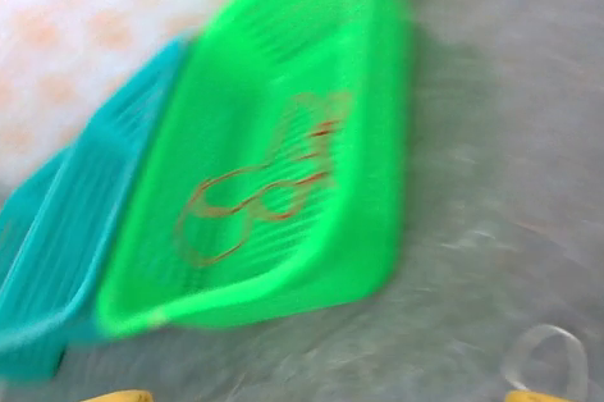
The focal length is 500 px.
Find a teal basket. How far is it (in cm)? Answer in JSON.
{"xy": [46, 295], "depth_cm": 59.1}
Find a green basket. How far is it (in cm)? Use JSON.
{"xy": [265, 214], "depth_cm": 45.8}
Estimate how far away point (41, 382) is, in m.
0.64
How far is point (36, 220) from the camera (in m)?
0.62
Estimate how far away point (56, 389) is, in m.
0.60
